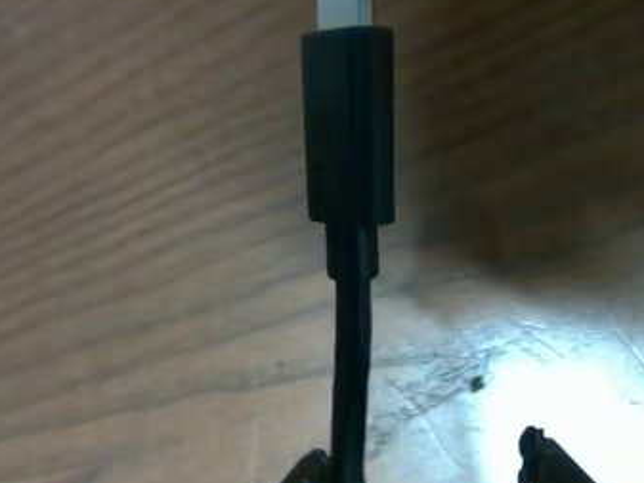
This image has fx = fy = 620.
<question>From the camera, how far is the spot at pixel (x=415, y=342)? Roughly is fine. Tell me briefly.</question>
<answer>The estimated depth of the spot at pixel (x=415, y=342) from the camera is 5 inches.</answer>
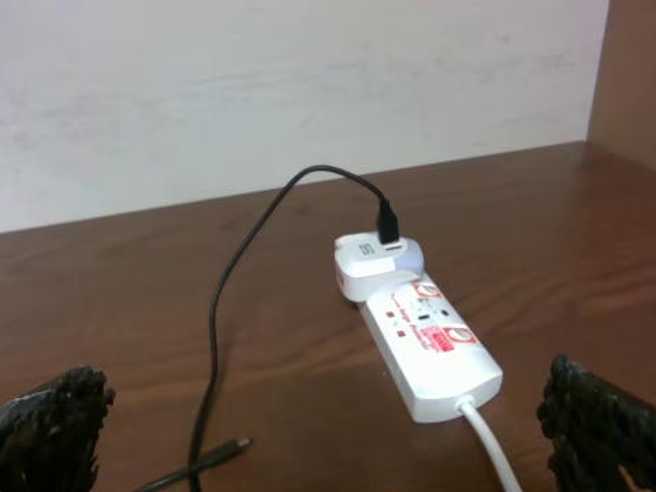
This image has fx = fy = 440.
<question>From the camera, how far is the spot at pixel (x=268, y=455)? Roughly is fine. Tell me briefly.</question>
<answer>The estimated depth of the spot at pixel (x=268, y=455) from the camera is 11 inches.</answer>
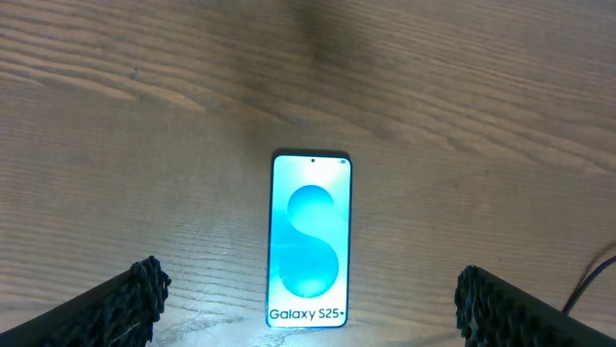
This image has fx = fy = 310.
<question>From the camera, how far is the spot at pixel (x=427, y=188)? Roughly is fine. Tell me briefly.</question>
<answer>The estimated depth of the spot at pixel (x=427, y=188) from the camera is 12 inches.</answer>
